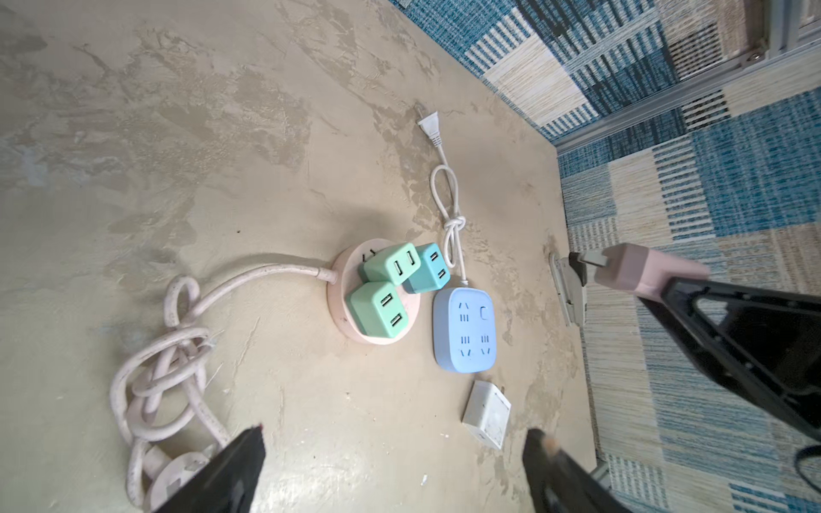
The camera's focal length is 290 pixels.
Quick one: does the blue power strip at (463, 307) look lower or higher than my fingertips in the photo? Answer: Higher
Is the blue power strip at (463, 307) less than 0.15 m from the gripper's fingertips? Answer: No
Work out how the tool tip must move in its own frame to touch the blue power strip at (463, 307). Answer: 0.091 m to the right, 0.139 m down, 0.233 m forward
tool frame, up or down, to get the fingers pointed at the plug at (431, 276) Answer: Down
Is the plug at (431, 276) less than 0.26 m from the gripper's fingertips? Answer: Yes
